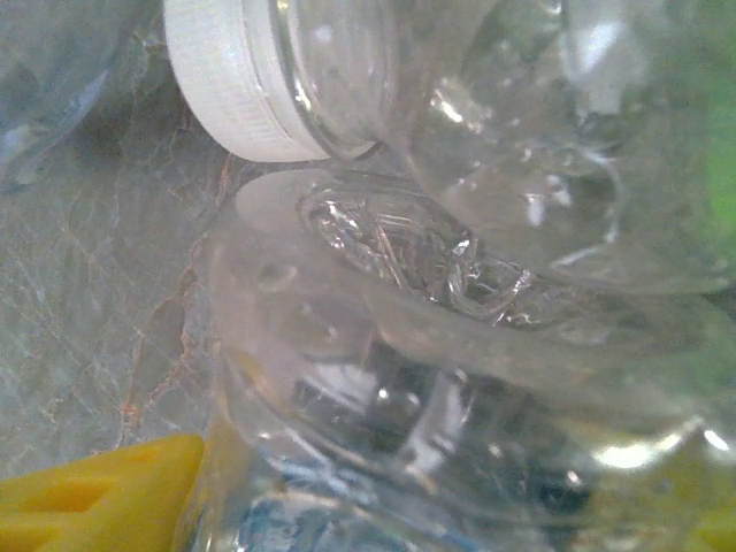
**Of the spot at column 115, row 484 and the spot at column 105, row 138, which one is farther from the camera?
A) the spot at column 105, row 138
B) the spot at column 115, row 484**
A

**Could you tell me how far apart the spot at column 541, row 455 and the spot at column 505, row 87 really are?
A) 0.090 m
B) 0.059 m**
B

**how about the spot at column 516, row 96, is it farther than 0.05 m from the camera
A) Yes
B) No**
A

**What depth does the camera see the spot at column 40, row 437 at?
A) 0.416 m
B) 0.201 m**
B

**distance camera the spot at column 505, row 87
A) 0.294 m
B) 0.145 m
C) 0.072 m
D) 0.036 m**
C

